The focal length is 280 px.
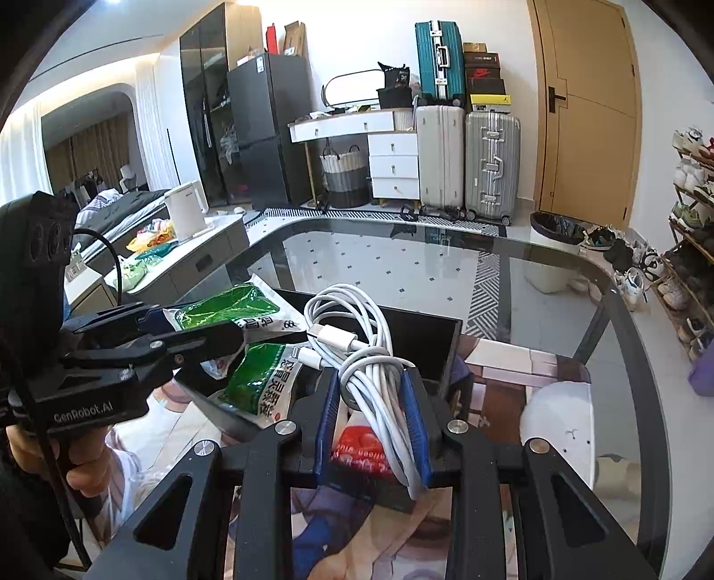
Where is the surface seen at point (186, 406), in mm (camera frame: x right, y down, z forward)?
(-186, 98, 218)

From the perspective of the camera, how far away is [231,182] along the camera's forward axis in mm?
2317

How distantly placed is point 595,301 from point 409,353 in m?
0.33

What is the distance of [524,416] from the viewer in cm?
19.0

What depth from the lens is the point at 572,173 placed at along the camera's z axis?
150.6 cm

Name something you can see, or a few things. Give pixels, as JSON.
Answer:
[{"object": "glass table", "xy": [447, 263]}]

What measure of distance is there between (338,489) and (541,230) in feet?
3.51

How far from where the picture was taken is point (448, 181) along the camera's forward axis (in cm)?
159.2

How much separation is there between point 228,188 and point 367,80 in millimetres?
1763

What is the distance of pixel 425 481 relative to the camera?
0.07 m

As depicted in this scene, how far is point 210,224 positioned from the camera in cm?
101.7

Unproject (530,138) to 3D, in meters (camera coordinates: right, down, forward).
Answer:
(1.205, -1.292, 1.511)

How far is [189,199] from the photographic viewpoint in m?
0.87

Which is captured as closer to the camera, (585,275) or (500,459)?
(500,459)

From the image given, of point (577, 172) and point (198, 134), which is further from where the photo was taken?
point (198, 134)

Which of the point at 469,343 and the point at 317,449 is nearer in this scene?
the point at 317,449

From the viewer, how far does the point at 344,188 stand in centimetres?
193.1

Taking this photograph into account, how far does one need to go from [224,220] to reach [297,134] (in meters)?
1.20
